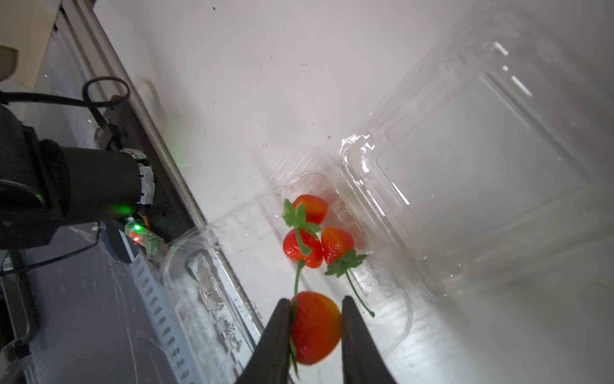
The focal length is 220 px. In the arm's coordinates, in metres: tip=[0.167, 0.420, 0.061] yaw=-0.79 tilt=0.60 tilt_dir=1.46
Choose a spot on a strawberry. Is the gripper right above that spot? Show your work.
Strawberry: pixel (315, 329)
Where the gripper would land: (308, 313)
Gap right in the picture ~ 0.008 m
Gap up in the picture ~ 0.001 m
Picture right, in the arm's axes = (cos(yaw), sin(yaw)) = (cos(-0.79), sin(-0.79)) = (0.704, -0.710)
Picture up, in the arm's axes = (-sin(yaw), cos(yaw)) = (0.710, 0.704)
Move = gap right * picture right + gap up * picture up = 0.008 * (0.704, -0.710) + 0.001 * (0.710, 0.704) = (0.006, -0.005) m
New position = tip + move = (0.167, 0.420) + (0.006, -0.005) = (0.173, 0.415) m
Distance to move = sqrt(0.006**2 + (-0.005)**2) = 0.008 m
Lined up (within 0.02 m)? 0.008 < 0.02, so yes
